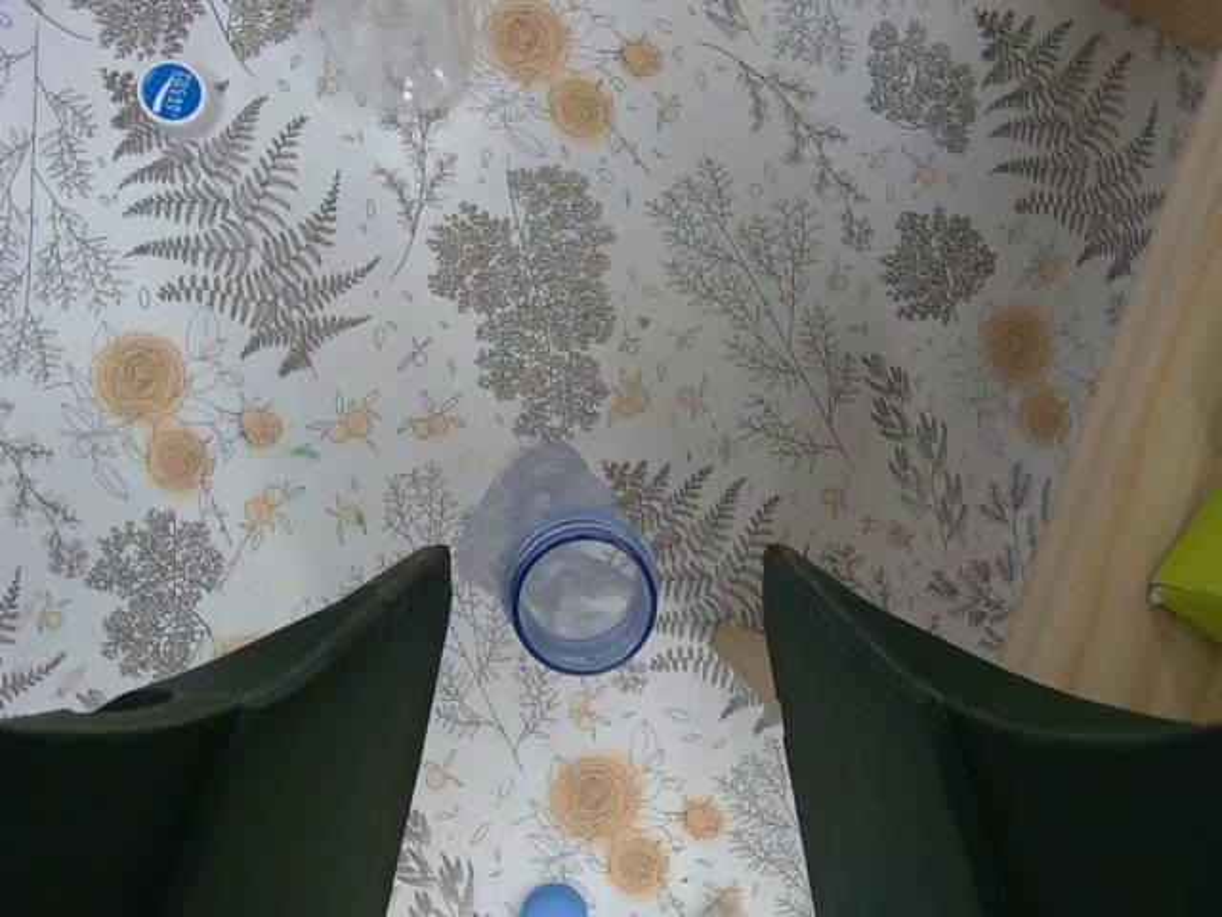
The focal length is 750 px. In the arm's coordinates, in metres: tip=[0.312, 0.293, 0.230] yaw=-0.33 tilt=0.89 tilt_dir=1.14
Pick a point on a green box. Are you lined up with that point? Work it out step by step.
Green box: at (1186, 583)
Spot straight below the gripper: (604, 563)
Gap right in the image: about 0.119 m
Gap up in the image: about -0.005 m
Image right, in the arm's axes = (cos(yaw), sin(yaw)) = (cos(-0.33), sin(-0.33)) = (0.946, -0.324)
Image up, in the arm's axes = (-sin(yaw), cos(yaw)) = (0.324, 0.946)
Move = gap right * image right + gap up * image up = 0.119 * (0.946, -0.324) + (-0.005) * (0.324, 0.946) = (0.111, -0.043) m
Goal = tip + move = (0.312, 0.293) + (0.111, -0.043) = (0.423, 0.250) m
Length of the move = sqrt(0.111^2 + (-0.043)^2) = 0.119 m
Lined up (within 0.02 m)? 0.119 >= 0.02, so no
